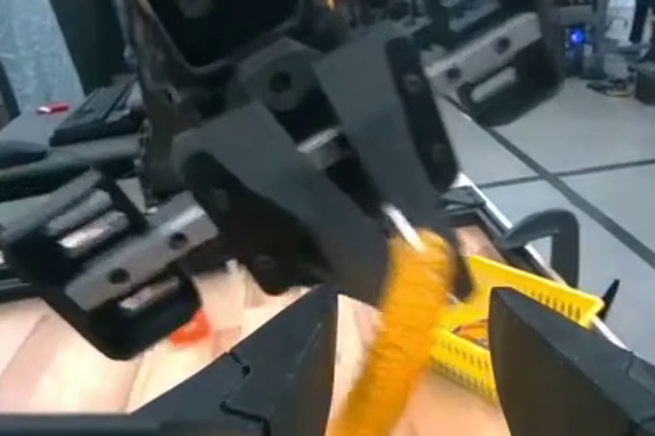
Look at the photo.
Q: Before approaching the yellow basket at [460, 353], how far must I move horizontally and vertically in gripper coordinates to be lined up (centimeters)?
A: The in-plane displacement from the gripper axis to the yellow basket at [460, 353] amounts to 5.9 centimeters right and 19.7 centimeters down.
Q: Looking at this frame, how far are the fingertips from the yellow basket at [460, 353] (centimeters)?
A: Measured at the fingertips, my distance to the yellow basket at [460, 353] is 33.5 centimeters.
